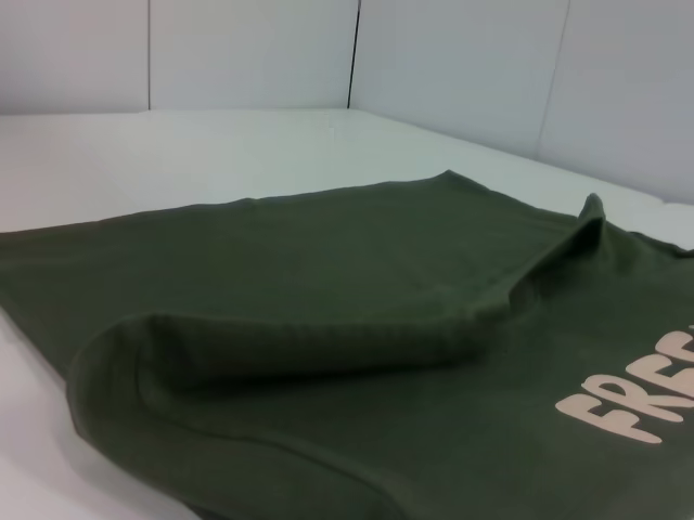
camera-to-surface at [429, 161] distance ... 87 centimeters.
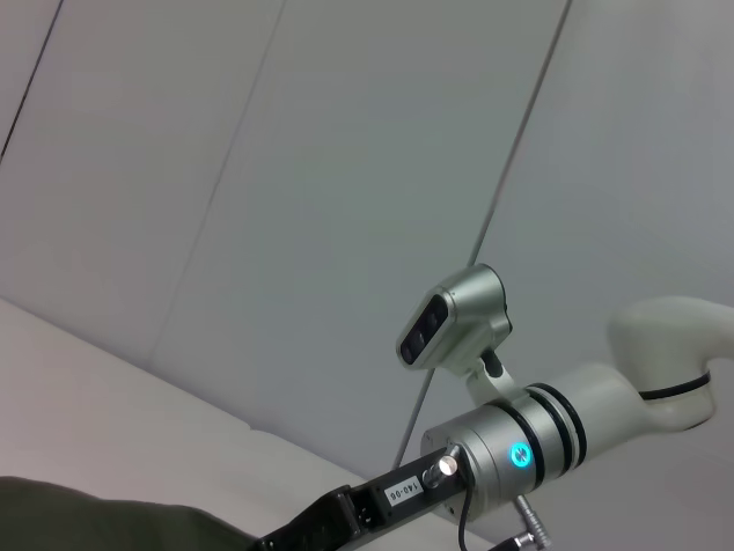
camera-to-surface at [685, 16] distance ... 80 centimeters.
